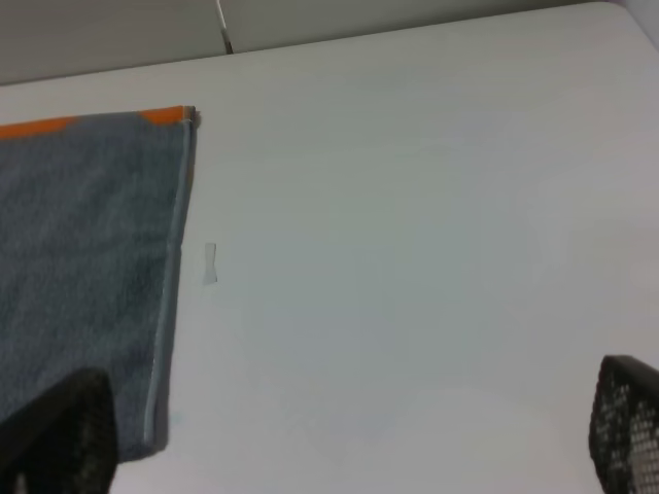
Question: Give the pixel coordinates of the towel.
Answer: (83, 237)

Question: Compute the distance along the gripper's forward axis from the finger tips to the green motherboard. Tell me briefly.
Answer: I don't see any green motherboard in this image.

